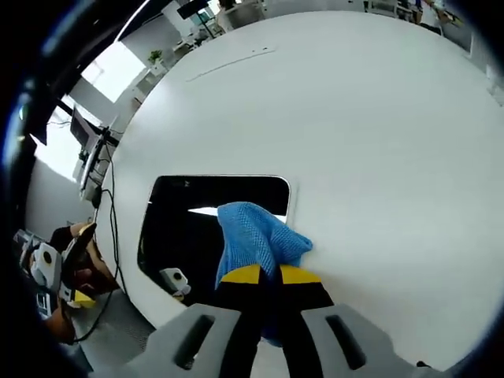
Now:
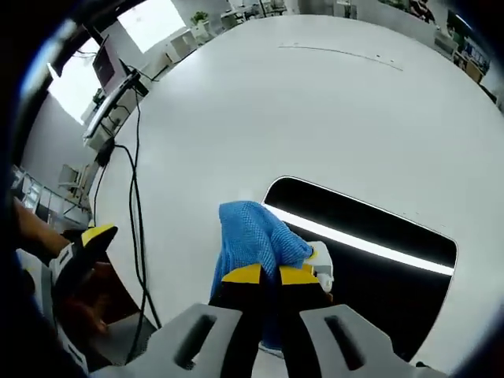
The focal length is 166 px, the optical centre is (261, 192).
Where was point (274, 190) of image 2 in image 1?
[156, 186]
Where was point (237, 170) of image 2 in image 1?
[147, 182]
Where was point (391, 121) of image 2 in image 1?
[232, 105]
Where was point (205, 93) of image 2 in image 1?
[142, 139]
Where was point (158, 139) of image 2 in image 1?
[122, 178]
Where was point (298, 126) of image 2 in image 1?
[173, 144]
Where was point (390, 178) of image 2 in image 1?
[213, 150]
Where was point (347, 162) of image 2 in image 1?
[189, 154]
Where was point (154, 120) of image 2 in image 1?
[120, 165]
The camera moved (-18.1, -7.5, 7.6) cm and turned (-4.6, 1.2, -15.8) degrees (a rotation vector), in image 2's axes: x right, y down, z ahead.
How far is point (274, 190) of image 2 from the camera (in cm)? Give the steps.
Match in image 1: (156, 186)
Lens distortion: too large to triangulate
Depth ≈ 15.7 cm
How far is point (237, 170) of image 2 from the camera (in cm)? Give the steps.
Match in image 1: (147, 182)
Lens distortion: too large to triangulate
Depth ≈ 18.1 cm
